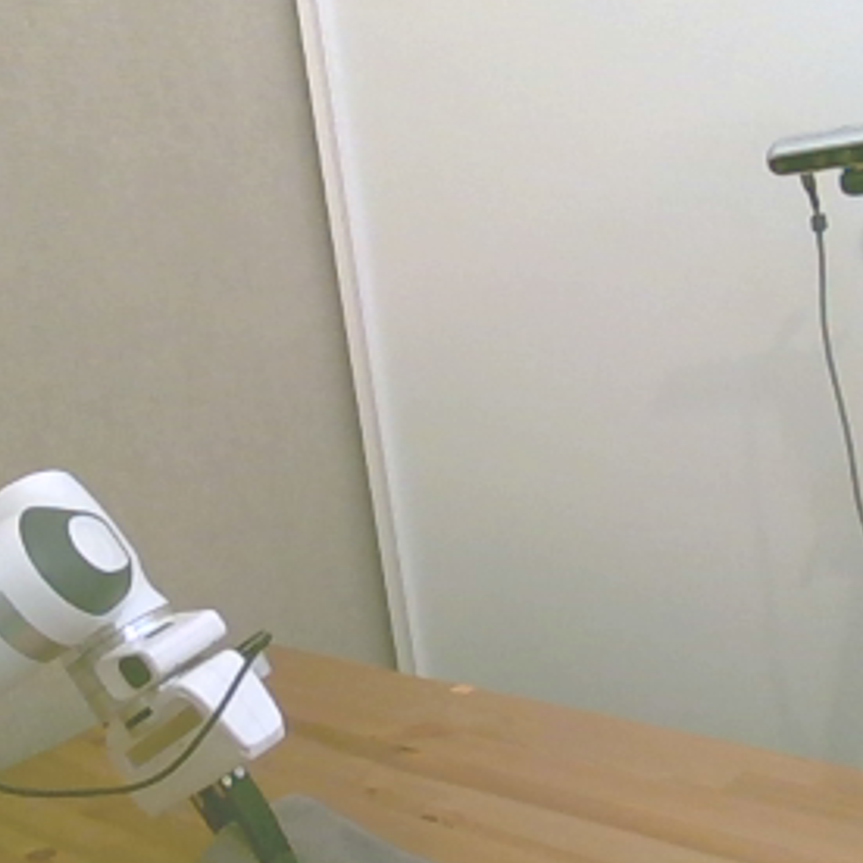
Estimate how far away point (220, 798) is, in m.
0.881
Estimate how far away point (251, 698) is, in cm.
82.6
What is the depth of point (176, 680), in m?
0.821
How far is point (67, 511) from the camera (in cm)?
80.5
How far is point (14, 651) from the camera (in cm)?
78.1
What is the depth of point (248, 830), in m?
0.874
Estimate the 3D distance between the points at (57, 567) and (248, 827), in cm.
23.6
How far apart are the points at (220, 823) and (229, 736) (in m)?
0.112
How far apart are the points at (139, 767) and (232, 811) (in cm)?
9.8
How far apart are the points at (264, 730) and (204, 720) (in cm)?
4.5
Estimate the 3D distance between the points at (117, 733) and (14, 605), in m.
0.196
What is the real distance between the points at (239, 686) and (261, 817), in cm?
11.4
